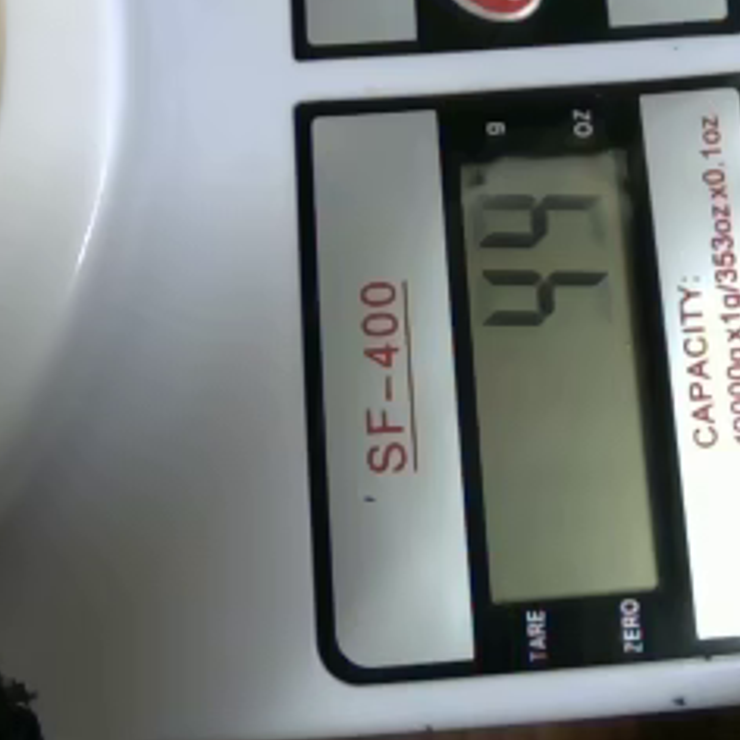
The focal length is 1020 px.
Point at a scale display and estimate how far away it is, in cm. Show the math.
Position in the image: (559, 525)
Opposite edges: (532, 96), (570, 666)
Span in the image = √((570 − 532)² + (666 − 96)²) = 571 px
Actual span ≈ 6.7 cm
Depth = focal length × actual span / span in the image = 1020 × 6.7 / 571 = 12.0 cm
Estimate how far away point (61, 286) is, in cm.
11.1
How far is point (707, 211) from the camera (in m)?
0.12
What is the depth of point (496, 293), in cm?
11.9
